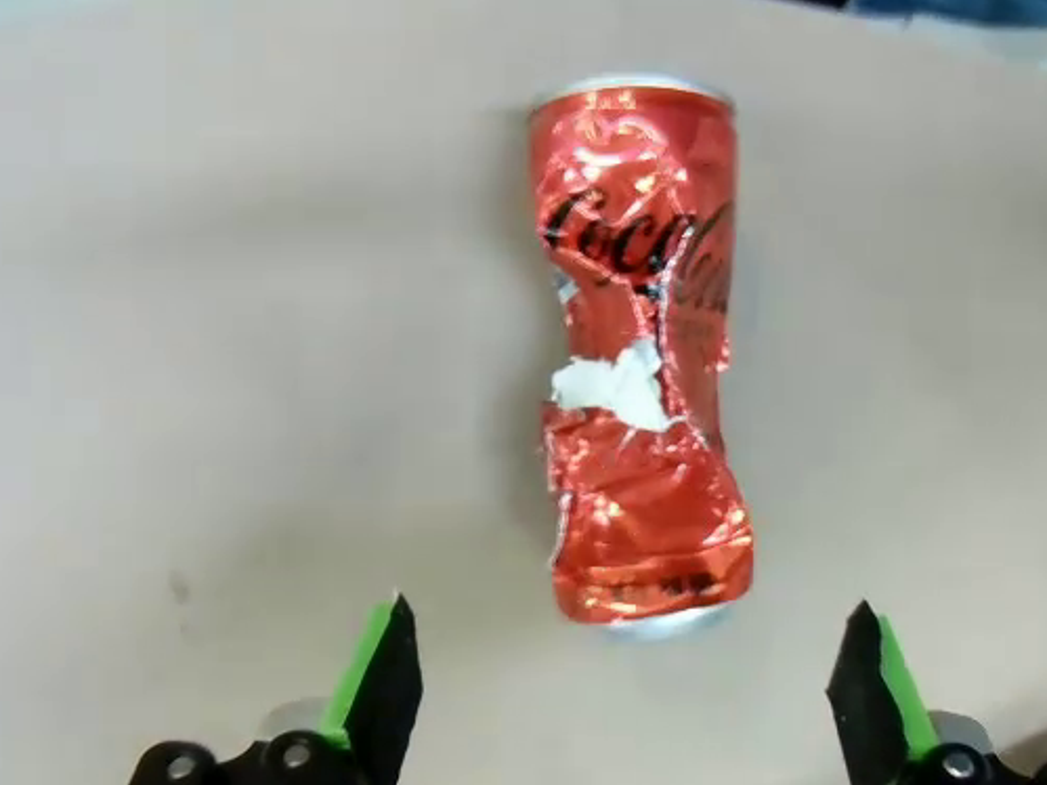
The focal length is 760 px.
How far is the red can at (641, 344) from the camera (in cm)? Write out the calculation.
Real size ≈ 12.2 cm
Opposite edges: (630, 78), (653, 617)
Size in pixels = √((653 - 630)² + (617 - 78)²) = 539 px
Depth = focal length × real size / size in pixels = 760 × 12.2 / 539 = 17.2 cm
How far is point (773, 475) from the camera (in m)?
0.23
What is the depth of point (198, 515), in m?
0.19
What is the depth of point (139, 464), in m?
0.18
